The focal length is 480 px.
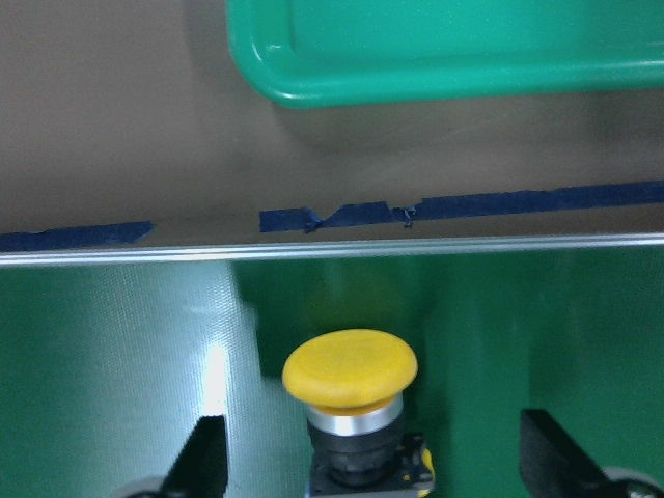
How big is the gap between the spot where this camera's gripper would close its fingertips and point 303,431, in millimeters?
24

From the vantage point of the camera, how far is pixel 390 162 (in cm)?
21.6

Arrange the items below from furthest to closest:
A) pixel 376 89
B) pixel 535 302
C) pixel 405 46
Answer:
pixel 405 46 > pixel 376 89 > pixel 535 302

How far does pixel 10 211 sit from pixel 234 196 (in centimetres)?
10.9

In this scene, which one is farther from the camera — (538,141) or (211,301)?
(538,141)

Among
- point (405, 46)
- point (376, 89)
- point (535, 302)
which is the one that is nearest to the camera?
point (535, 302)

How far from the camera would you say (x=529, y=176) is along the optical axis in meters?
0.214

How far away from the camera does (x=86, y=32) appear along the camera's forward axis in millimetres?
215

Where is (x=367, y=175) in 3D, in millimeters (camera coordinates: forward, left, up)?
(218, -15, 33)

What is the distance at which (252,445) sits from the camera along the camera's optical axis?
6.63 inches

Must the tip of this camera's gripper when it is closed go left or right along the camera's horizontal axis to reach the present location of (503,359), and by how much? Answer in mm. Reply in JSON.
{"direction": "right", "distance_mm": 44}

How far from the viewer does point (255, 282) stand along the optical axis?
160 millimetres

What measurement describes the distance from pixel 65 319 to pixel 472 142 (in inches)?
6.89

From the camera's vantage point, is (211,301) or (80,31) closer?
(211,301)

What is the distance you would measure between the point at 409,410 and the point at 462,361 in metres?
0.025

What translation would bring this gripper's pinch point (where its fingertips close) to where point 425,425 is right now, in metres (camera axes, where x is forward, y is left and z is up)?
(0.003, -0.019, -0.002)

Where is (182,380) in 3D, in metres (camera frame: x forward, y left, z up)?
(0.166, 0.052, -0.045)

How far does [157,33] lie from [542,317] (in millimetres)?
196

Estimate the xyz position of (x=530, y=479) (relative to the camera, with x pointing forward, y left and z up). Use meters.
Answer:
(0.137, -0.056, -0.066)

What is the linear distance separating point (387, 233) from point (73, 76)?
6.30 inches

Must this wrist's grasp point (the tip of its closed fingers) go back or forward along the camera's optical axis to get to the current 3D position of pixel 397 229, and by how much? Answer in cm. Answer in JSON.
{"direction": "forward", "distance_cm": 6.0}

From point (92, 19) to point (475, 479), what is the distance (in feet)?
0.801

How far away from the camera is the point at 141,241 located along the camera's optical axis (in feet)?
0.750

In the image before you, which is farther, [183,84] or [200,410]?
[183,84]

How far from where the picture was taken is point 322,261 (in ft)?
0.515

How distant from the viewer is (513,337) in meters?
0.157

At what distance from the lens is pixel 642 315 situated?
0.153 m
